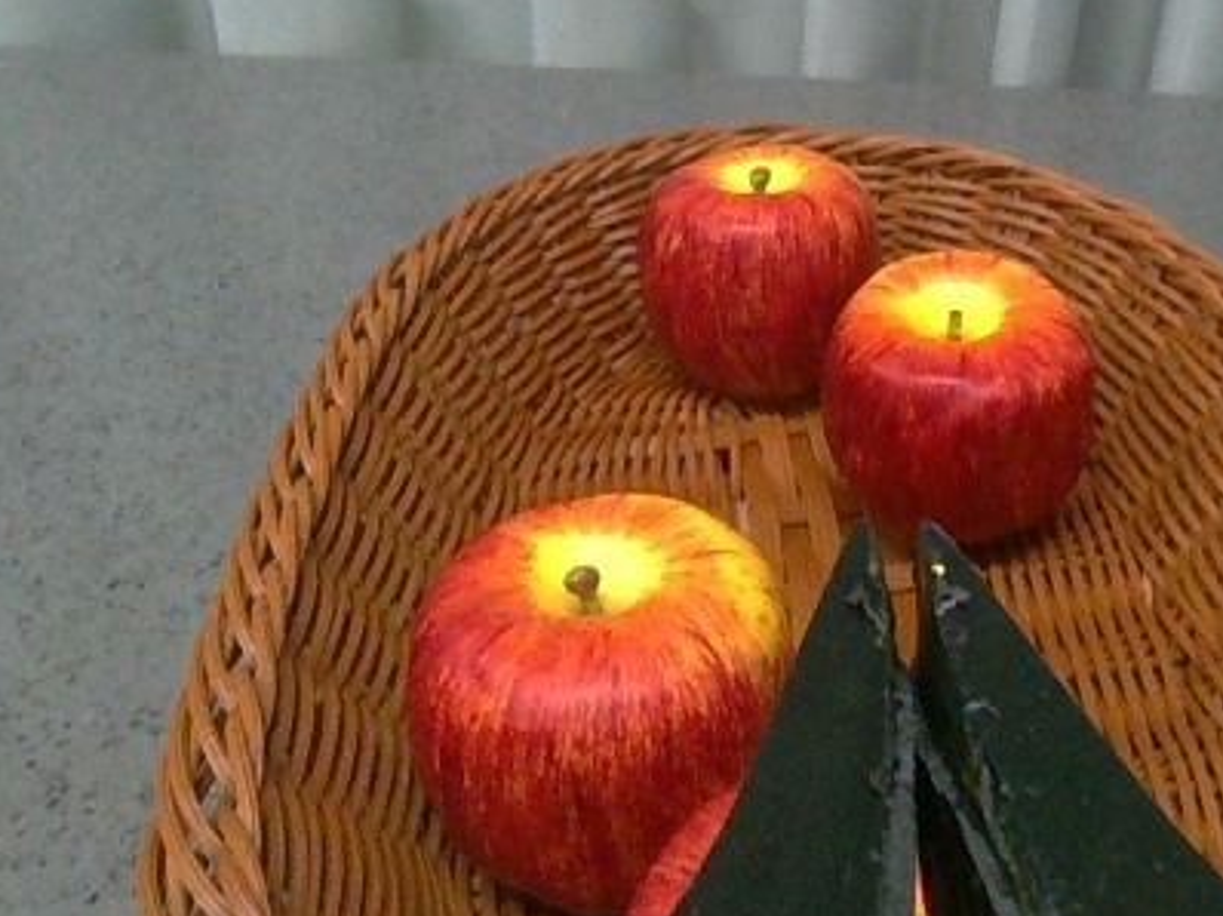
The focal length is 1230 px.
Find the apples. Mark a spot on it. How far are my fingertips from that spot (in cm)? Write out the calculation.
Where the fingertips would meet: at (864, 541), depth ≈ 10.2 cm
Apples: at (588, 680), depth ≈ 19.9 cm
Ahead = object depth - fingertip depth = 19.9 - 10.2 = 9.7 cm
Right of the fingertips ≈ -3.6 cm
Down from the fingertips ≈ 4.3 cm
Total distance = √(ahead² + right² + down²) = √(9.7² + (-3.6)² + 4.3²) = 11.2 cm
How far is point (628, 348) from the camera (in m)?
0.40
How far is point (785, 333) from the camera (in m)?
0.34
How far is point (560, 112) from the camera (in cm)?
60.2
